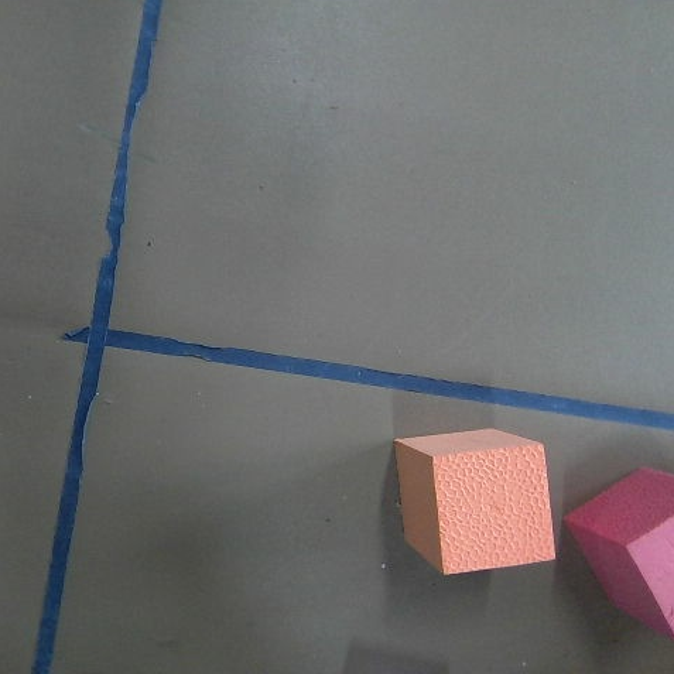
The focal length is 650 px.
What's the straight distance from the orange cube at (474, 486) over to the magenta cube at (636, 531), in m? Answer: Roughly 0.096 metres in a straight line.
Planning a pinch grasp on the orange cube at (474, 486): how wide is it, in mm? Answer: I'd estimate 79 millimetres.
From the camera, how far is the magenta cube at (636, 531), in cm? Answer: 34.4 centimetres from the camera.
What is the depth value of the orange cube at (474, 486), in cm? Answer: Roughly 32.9 centimetres.
